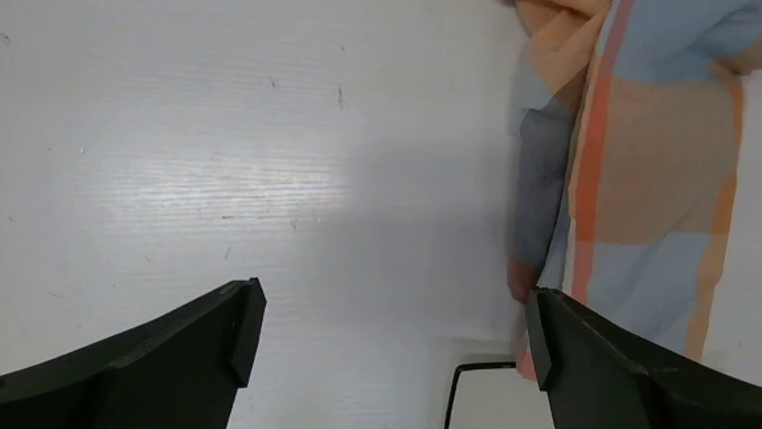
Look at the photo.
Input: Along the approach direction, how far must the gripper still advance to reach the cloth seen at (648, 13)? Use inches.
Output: 8.2 inches
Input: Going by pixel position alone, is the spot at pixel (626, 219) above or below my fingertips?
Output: above
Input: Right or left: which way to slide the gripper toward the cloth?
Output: right
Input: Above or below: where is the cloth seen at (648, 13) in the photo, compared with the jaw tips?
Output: above
